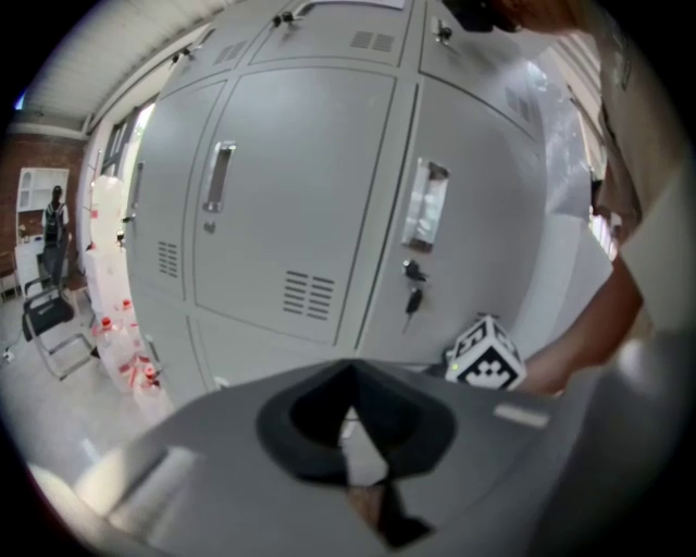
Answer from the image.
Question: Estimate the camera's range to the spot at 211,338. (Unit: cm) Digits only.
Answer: 26.6

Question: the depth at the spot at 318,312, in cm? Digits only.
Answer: 24.5

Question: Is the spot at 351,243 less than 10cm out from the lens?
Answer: No

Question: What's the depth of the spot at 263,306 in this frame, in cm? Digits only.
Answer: 24.4

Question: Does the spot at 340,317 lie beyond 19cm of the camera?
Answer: Yes

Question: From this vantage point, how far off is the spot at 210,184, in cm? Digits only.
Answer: 19.7

